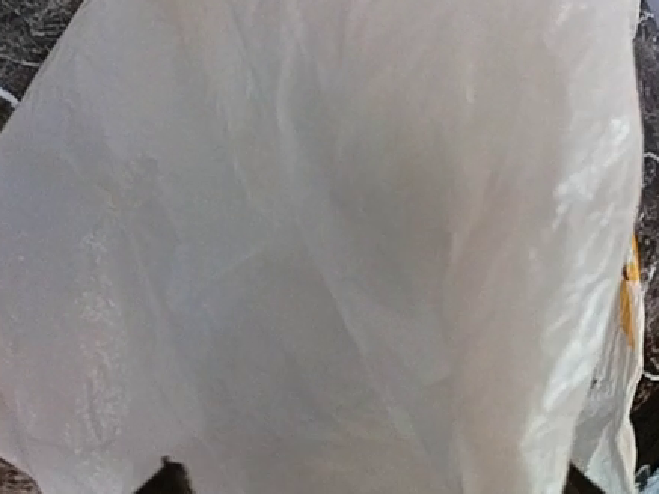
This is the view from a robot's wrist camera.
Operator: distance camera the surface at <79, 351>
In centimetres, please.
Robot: roughly 20.5 cm
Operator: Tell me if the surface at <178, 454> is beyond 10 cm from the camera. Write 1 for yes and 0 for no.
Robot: 1
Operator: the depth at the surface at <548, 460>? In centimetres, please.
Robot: roughly 8.0 cm
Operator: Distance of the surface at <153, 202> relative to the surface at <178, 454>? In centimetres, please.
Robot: roughly 11.1 cm
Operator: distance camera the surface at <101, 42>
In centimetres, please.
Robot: roughly 21.5 cm
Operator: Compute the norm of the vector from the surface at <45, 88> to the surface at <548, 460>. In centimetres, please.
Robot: roughly 24.7 cm
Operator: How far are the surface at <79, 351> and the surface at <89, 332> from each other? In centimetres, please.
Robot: roughly 1.0 cm
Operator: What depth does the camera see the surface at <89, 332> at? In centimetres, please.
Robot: roughly 20.8 cm
